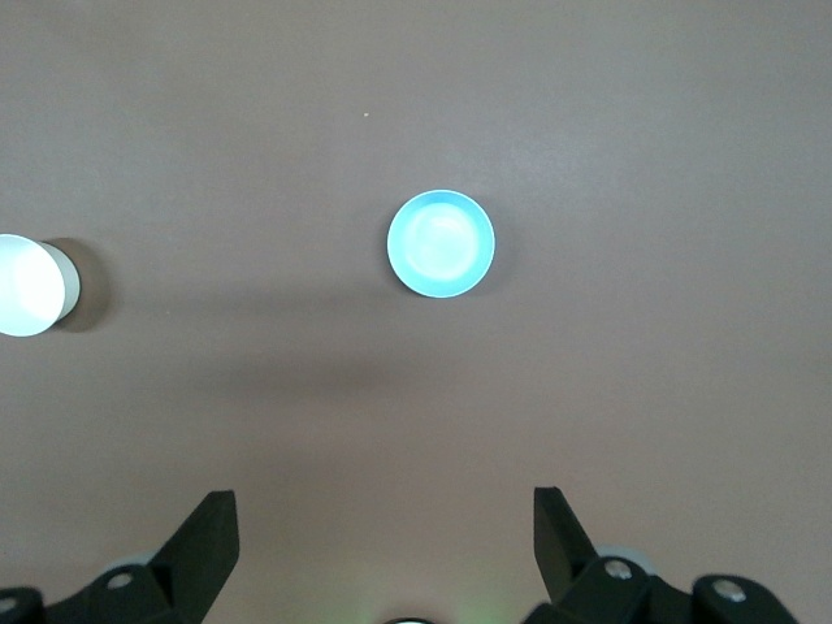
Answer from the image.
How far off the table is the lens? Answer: Roughly 60.8 centimeters
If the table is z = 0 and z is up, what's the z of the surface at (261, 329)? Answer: Roughly 0.0 centimeters
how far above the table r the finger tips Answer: Roughly 45.8 centimeters
